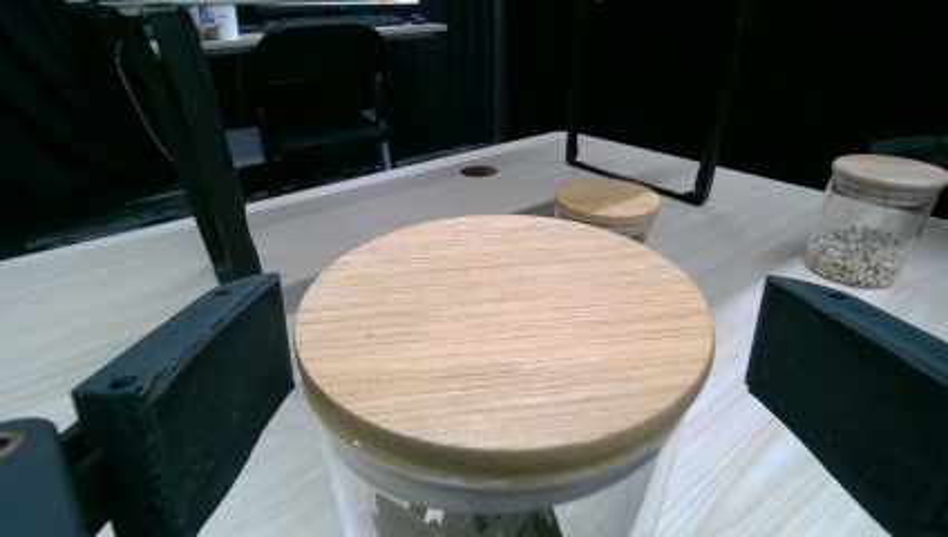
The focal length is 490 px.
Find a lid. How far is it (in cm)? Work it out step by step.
Pixel: (607, 202)
Endpoints: (555, 195), (657, 208)
Apparent size = √((657 - 555)² + (208 - 195)²) = 103 px
True size ≈ 6.4 cm
Distance = focal length · true size / apparent size = 490 · 6.4 / 103 = 30.4 cm
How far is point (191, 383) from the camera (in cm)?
6.5
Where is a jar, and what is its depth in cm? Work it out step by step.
Pixel: (884, 189)
Endpoints: (853, 285), (895, 157)
Apparent size = √((895 - 853)² + (285 - 157)²) = 135 px
True size ≈ 10.0 cm
Distance = focal length · true size / apparent size = 490 · 10.0 / 135 = 36.3 cm
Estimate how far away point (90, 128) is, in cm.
180.0
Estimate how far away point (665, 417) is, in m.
0.062
